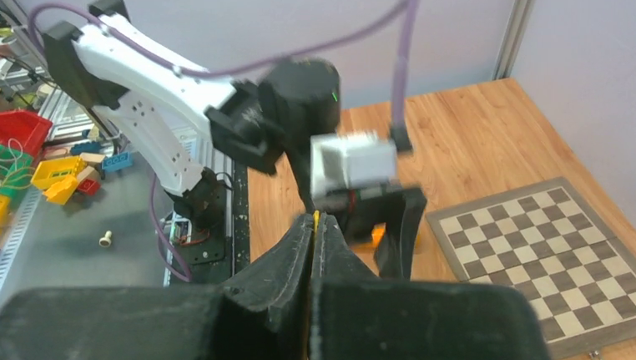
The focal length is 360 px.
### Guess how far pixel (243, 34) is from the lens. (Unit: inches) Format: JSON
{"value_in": 30}

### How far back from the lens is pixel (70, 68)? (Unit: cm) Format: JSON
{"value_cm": 41}

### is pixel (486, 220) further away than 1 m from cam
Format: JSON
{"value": false}

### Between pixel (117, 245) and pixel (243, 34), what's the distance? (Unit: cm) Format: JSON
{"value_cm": 52}

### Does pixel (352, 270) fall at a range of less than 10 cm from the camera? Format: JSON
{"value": true}

